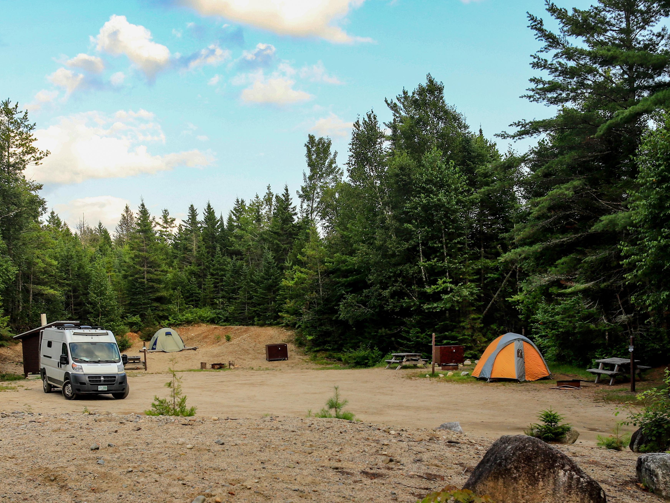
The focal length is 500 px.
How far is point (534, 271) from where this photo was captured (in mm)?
24541

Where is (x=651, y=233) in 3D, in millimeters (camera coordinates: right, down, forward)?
(8071, -452, 12803)

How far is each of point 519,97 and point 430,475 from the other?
57.5ft

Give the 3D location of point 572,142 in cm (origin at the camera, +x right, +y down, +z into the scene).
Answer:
(906, -414, 1914)

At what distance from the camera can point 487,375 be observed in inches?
751

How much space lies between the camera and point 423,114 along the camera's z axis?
34317 millimetres

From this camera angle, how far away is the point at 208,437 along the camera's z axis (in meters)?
6.92

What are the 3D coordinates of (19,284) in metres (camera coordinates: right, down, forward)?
(-22.80, 2.40, 35.66)

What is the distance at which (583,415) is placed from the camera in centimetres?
1178

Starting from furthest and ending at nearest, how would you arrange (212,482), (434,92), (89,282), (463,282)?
(89,282) > (434,92) > (463,282) > (212,482)

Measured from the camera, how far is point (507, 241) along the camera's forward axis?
27962mm

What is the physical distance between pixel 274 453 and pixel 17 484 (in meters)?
2.71

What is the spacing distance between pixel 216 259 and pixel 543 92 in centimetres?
4511

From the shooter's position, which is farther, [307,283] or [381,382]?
[307,283]

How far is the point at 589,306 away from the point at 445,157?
15968 mm

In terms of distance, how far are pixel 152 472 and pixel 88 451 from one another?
1317 mm

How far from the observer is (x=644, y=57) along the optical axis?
16114mm

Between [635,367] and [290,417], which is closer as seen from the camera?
[290,417]

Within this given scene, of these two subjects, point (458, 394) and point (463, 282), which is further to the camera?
point (463, 282)

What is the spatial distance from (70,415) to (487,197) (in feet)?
87.2

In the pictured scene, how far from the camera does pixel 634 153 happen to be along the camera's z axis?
18.7m

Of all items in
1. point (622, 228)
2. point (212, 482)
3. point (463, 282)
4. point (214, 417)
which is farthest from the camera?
point (463, 282)

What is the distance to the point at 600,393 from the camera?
1507cm
